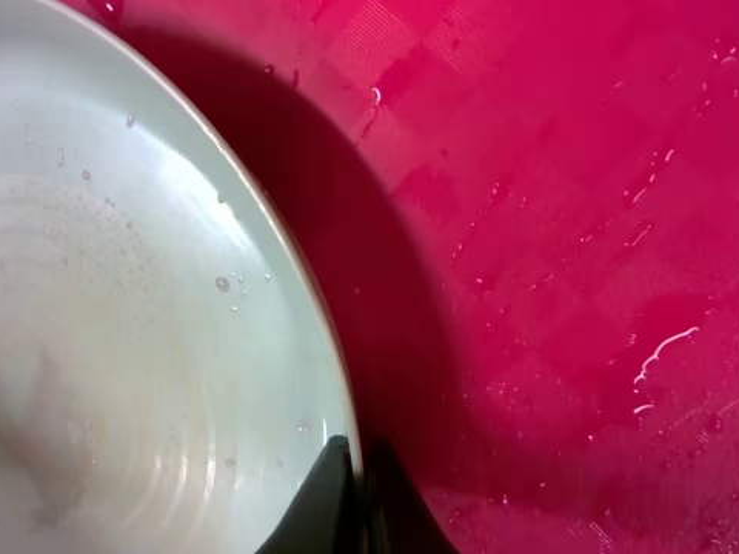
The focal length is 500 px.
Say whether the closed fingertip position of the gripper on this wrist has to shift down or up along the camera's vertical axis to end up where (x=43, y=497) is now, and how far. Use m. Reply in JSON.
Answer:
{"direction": "down", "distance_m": 0.022}

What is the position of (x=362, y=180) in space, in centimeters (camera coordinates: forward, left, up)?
(9.2, 0.1, 1.8)

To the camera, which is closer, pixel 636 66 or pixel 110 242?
pixel 636 66

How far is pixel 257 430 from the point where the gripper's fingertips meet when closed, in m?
0.022

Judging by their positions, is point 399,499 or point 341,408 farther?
point 341,408

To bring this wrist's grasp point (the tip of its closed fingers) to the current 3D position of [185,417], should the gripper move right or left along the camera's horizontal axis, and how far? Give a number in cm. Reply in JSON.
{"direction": "left", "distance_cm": 3.8}

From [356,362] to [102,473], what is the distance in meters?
0.071

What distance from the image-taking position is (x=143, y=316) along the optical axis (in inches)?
4.14

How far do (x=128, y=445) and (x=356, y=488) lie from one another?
0.061 meters

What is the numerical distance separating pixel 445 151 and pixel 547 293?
30 millimetres

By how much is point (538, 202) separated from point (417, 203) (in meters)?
0.020

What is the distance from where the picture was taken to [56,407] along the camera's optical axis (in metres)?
0.118

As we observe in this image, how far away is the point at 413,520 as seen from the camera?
62mm

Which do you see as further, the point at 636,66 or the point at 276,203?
the point at 276,203

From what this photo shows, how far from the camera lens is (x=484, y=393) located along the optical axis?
92 mm

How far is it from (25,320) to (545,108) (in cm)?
12.2

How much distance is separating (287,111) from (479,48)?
36 millimetres

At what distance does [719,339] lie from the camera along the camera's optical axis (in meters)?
0.080

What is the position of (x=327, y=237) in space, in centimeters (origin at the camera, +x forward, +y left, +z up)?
(9.5, 0.8, 0.7)

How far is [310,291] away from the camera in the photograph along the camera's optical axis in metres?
0.093

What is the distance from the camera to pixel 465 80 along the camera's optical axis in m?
0.084

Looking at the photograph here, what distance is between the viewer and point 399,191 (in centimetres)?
9.0

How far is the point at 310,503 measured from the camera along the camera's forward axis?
0.066m

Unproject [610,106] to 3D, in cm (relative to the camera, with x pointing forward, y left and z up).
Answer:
(7.8, -3.8, 2.7)

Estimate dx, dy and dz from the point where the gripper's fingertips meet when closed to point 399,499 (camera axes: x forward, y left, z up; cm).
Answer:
(-2.8, -0.6, 0.4)
